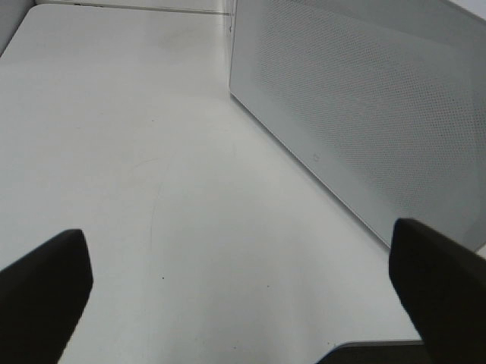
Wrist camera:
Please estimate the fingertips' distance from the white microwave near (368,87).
About 10.2 inches straight-line.

